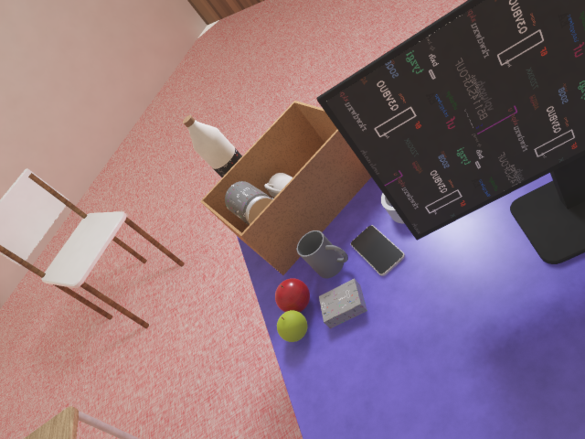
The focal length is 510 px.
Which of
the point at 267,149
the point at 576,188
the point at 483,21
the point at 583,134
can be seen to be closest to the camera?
the point at 483,21

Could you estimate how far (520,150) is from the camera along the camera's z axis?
79.5 centimetres

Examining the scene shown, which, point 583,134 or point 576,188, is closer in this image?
point 583,134

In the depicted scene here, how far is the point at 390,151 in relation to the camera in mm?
770

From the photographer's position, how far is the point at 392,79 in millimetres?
691

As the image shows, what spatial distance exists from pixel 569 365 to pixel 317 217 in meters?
0.636

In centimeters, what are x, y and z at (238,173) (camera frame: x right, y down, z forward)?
(-14.8, -12.5, 137.3)

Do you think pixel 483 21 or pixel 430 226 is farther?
pixel 430 226

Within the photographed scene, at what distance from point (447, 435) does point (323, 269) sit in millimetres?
440

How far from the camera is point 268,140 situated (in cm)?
138.7

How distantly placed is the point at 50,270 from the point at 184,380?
97.6 centimetres

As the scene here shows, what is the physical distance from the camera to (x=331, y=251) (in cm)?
111.8

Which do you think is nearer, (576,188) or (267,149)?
(576,188)

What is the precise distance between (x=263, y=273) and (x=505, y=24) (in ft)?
2.702

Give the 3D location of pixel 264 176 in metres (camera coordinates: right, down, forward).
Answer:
(-0.078, -0.122, 1.419)

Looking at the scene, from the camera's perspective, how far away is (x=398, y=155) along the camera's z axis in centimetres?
77.7

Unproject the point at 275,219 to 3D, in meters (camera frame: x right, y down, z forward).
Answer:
(-0.039, -0.001, 1.175)

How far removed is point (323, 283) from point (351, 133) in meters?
0.492

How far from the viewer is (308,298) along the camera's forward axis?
43.81 inches

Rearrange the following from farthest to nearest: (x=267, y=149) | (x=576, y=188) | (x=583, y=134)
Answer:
(x=267, y=149) → (x=576, y=188) → (x=583, y=134)

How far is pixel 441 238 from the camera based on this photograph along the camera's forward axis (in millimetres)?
1039

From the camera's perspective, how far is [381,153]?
771 millimetres

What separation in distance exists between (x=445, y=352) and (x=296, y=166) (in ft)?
2.433
